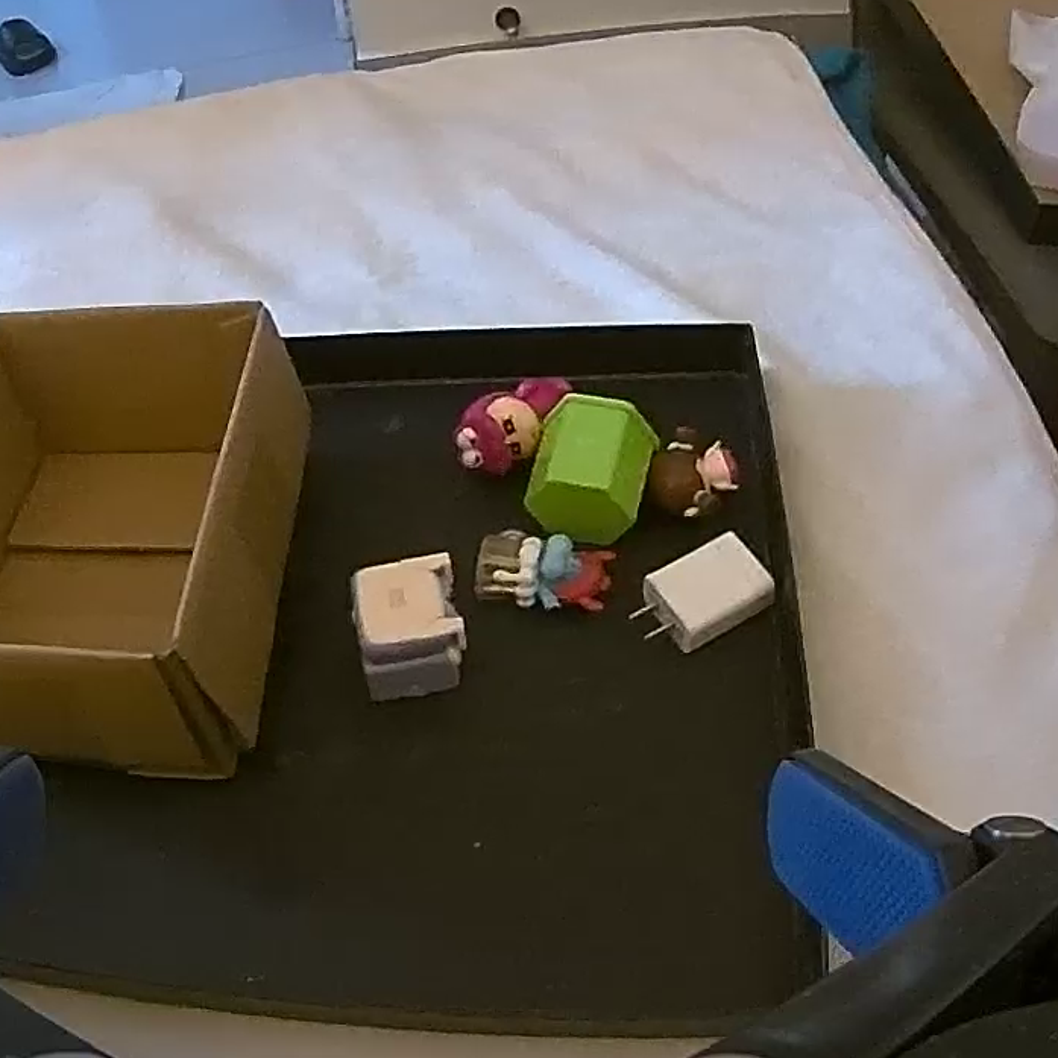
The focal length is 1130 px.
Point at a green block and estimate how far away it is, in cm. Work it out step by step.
Position in the image: (594, 451)
Opposite edges: (570, 537), (613, 400)
Size in the image = sqrt((613 - 570)^2 + (537 - 400)^2) = 144 px
Actual size ≈ 6.6 cm
Depth = focal length * actual size / size in the image = 1130 * 6.6 / 144 = 51.8 cm
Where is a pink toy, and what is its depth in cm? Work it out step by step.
Position in the image: (501, 424)
Opposite edges: (478, 469), (530, 380)
Size in the image = sqrt((530 - 478)^2 + (469 - 380)^2) = 103 px
Actual size ≈ 5.3 cm
Depth = focal length * actual size / size in the image = 1130 * 5.3 / 103 = 58.1 cm
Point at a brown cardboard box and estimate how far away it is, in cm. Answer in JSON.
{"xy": [70, 568], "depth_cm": 55.0}
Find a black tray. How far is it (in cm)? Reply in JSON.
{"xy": [535, 849], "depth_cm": 42.4}
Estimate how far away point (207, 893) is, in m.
0.43
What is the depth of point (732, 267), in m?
0.66
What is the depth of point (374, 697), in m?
0.48
